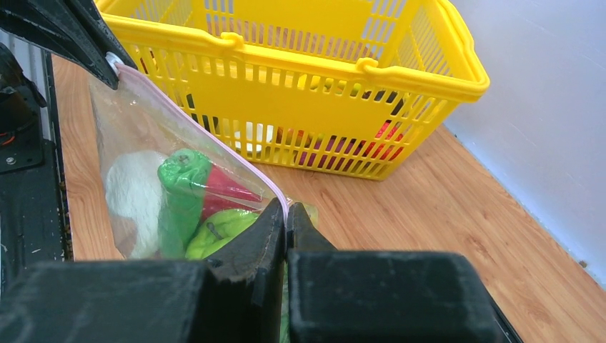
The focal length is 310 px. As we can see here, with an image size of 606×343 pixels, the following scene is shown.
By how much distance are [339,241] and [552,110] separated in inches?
16.60

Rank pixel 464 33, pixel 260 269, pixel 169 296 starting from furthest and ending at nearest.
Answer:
pixel 464 33, pixel 260 269, pixel 169 296

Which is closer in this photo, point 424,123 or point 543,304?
point 424,123

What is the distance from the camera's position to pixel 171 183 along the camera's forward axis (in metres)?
0.201

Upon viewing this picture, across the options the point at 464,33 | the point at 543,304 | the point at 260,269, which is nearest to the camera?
the point at 260,269

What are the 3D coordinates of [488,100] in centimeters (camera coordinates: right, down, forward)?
(37.0, -13.6, 59.7)

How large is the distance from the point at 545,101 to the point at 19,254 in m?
0.808

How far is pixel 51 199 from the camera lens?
42.9cm

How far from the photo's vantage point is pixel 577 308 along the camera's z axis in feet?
1.527

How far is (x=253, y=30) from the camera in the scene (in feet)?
1.985

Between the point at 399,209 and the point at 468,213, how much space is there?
0.132m

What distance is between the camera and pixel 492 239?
516 mm

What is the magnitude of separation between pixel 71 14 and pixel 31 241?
34.5 cm

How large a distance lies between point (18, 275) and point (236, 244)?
1.429ft

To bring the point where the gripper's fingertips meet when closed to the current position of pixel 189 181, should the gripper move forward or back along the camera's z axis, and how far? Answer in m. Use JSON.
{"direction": "forward", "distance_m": 0.050}

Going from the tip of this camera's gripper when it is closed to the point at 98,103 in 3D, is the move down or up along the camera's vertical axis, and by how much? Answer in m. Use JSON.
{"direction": "up", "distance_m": 0.070}

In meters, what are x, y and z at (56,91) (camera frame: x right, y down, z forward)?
(-0.443, -0.143, 0.552)

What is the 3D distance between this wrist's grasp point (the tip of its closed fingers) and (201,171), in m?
0.078

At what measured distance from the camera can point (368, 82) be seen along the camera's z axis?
13.49 inches

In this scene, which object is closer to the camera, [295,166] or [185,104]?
[185,104]

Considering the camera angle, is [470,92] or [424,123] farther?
[424,123]

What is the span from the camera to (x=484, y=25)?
566 millimetres

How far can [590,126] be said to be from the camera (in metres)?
0.471

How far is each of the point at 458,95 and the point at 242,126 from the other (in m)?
0.278

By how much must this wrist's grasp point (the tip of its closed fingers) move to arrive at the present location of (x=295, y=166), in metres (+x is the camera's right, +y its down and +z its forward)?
(-0.001, -0.023, 0.370)

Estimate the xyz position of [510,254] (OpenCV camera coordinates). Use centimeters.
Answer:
(35.0, 14.0, 50.4)

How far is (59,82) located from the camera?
566 mm
